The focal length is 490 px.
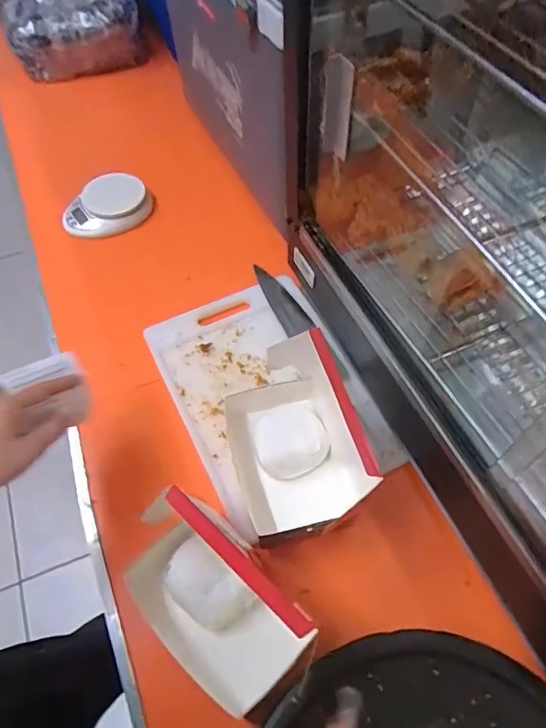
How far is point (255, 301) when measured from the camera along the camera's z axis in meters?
0.771

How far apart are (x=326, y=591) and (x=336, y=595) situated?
0.012 m

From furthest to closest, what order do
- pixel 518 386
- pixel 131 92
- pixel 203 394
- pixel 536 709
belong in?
pixel 131 92, pixel 203 394, pixel 518 386, pixel 536 709

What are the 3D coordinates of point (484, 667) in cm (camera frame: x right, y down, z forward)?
(20.2, 29.0, 46.9)

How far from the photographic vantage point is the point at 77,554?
1.300 meters

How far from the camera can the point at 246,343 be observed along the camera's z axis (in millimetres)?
728

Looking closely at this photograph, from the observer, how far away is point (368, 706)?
0.452m

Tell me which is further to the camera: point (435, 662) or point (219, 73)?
point (219, 73)

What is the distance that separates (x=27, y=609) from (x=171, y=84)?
4.400ft

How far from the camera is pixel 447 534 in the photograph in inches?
23.32

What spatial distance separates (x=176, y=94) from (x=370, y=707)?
1.263 meters

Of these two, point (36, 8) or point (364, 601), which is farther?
point (36, 8)

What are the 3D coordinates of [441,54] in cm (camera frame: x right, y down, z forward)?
(21.1, -38.6, 61.4)

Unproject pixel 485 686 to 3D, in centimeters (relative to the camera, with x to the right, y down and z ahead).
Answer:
(20.0, 30.3, 46.3)

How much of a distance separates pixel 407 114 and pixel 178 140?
2.637ft

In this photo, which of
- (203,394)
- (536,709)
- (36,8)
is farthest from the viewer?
(36,8)

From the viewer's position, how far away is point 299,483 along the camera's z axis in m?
0.610

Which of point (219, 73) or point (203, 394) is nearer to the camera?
point (203, 394)

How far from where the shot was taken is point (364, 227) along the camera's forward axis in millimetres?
620

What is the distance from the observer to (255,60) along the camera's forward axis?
68.0 cm

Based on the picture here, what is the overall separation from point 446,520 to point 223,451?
28.8 cm

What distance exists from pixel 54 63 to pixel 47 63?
15mm

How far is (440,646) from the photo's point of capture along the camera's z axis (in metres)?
0.478
